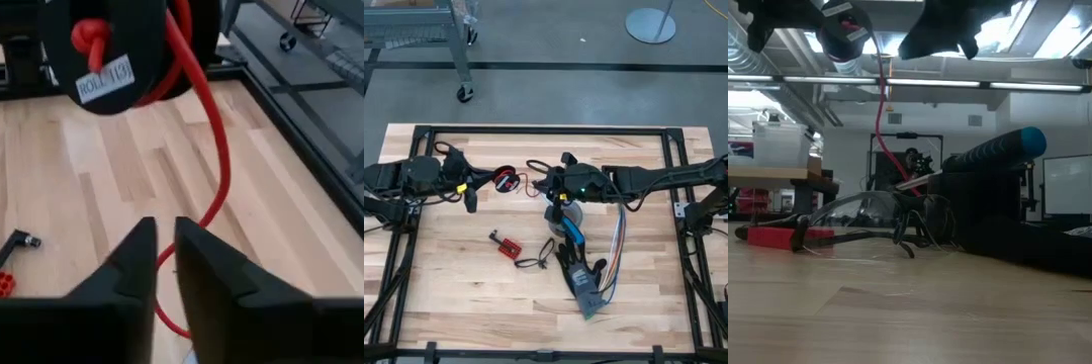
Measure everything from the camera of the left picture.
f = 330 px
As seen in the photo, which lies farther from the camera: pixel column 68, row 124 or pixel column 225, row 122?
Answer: Pixel column 225, row 122
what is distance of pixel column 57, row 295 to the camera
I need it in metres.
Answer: About 0.309 meters
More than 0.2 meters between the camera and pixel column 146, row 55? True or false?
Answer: False
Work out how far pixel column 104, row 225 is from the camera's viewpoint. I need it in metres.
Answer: About 0.369 meters
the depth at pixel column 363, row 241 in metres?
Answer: About 0.432 meters
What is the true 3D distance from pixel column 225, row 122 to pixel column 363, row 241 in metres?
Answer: About 0.246 meters
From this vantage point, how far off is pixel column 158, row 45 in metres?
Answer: About 0.105 meters
